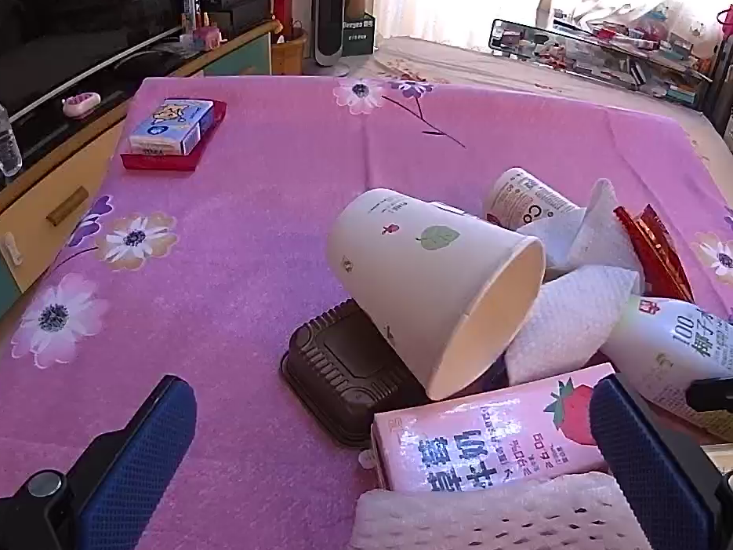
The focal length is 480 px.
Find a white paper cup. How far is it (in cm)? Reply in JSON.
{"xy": [444, 282], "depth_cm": 18.3}
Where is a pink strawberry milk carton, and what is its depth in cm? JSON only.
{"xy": [527, 431], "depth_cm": 18.7}
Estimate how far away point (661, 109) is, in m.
2.069
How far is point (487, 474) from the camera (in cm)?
17.2
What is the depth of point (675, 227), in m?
0.373
